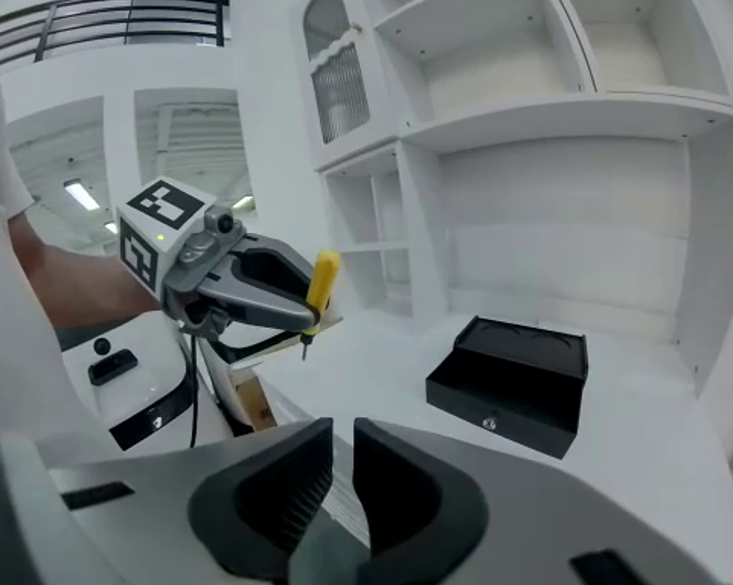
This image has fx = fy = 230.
the box at column 512, row 383 camera depth = 14.4 in
point column 508, row 264 z distance from camera = 24.5 in
point column 517, row 436 distance to camera = 10.5 in
point column 500, row 349 camera depth = 15.6 in
true distance point column 500, row 349 to the box at column 512, row 383 = 2.6 in
point column 360, row 529 distance from viewpoint = 19.6 in
